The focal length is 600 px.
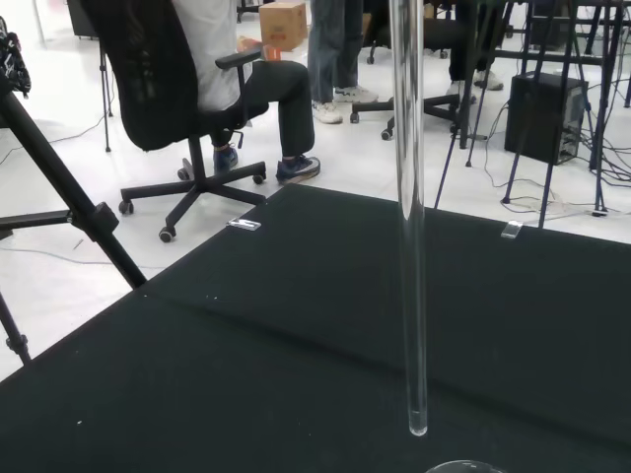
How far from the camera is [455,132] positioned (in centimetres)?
262.1

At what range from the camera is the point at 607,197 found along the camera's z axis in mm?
2309

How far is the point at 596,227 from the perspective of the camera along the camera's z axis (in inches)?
83.41

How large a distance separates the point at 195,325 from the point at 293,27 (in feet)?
12.292

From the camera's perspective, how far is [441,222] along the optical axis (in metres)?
0.780

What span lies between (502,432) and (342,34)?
266.9 centimetres

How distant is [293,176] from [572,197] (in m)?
1.082

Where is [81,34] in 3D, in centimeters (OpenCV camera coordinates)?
(-188.0, -161.1, 482.1)

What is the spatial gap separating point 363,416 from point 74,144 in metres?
2.897

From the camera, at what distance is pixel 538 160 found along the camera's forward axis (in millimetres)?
2585

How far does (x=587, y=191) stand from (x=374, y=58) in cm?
214.0

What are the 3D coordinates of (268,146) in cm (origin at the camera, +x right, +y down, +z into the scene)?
(-23.3, -42.9, 281.6)

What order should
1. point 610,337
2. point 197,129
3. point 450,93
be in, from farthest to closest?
point 450,93 → point 197,129 → point 610,337

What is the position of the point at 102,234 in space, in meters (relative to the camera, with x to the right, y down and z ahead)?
(-0.238, -0.004, 0.666)

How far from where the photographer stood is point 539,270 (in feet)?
2.208

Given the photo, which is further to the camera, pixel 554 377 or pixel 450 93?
pixel 450 93

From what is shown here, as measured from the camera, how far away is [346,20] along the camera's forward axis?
2923 mm

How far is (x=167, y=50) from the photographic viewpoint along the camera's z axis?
69.79 inches

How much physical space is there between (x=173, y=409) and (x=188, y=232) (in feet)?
5.617

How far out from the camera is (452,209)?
7.341 feet

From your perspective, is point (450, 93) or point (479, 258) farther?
point (450, 93)

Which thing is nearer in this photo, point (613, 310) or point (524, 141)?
point (613, 310)

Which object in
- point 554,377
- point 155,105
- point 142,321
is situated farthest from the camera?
point 155,105
